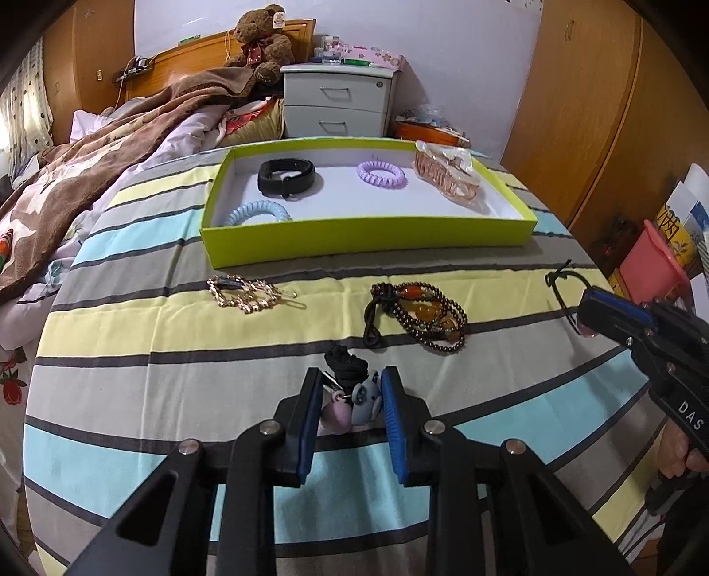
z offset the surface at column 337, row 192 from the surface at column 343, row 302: 0.070 m.
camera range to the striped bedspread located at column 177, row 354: 0.132 m.
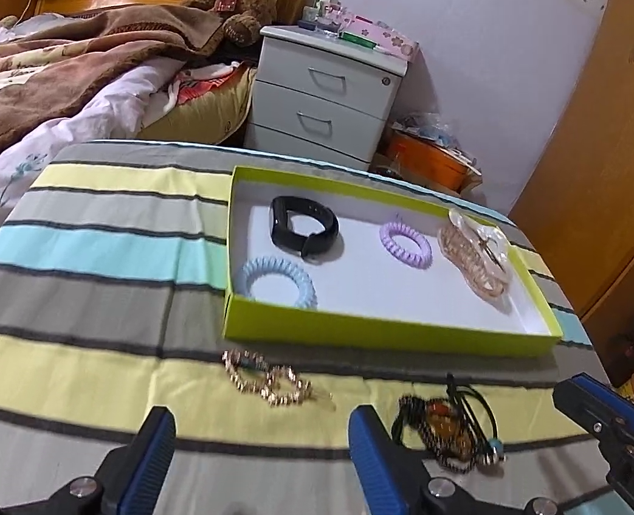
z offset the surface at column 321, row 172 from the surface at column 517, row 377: 0.140 m.
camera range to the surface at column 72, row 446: 0.130 m.
